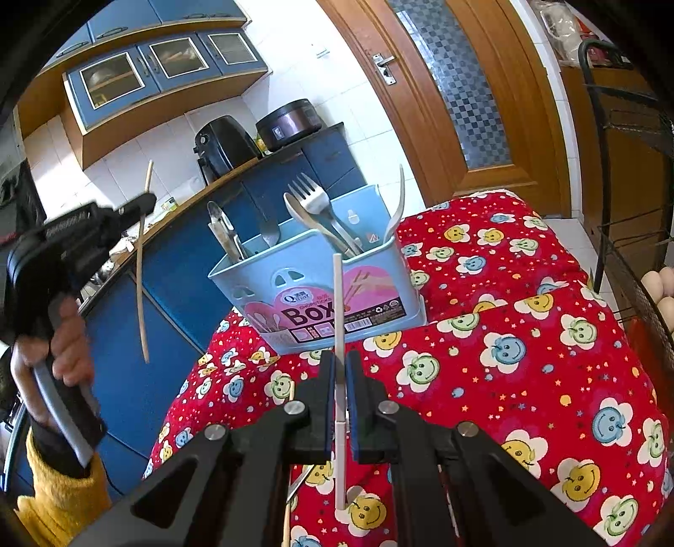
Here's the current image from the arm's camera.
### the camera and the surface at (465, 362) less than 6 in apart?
No

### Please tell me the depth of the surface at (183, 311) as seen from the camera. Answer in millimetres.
618

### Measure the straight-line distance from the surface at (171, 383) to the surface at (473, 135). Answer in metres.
1.55

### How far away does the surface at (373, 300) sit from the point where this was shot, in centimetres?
23

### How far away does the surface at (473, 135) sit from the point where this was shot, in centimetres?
95

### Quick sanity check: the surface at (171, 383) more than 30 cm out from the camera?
Yes

